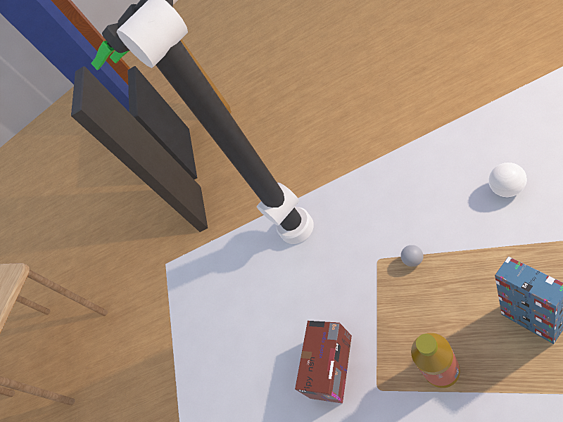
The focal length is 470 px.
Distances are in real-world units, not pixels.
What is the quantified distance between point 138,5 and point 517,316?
0.973m

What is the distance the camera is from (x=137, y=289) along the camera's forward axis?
6.894 feet

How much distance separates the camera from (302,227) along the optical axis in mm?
1053

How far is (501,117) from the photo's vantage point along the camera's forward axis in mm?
1028

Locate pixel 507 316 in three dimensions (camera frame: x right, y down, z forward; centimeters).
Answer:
(38.7, 18.1, 79.9)

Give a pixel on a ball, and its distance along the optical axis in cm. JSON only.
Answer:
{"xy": [412, 255], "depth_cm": 89.8}

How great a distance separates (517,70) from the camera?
1.862m

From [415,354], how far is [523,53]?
1643 millimetres

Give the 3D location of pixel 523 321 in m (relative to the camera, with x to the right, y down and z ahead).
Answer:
(0.397, 0.182, 0.767)

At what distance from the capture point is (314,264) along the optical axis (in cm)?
102.8

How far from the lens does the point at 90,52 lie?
245.2cm

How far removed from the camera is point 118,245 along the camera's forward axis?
2.317 m

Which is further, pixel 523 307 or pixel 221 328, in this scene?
pixel 221 328

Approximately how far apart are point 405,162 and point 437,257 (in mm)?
256

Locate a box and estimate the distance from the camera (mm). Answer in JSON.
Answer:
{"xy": [324, 361], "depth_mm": 823}

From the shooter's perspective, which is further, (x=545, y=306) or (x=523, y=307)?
(x=523, y=307)

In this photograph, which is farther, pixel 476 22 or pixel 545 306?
pixel 476 22

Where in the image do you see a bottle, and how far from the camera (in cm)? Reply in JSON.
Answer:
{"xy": [435, 360], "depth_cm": 70.7}

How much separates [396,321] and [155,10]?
26.21 inches

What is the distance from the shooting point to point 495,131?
1016mm
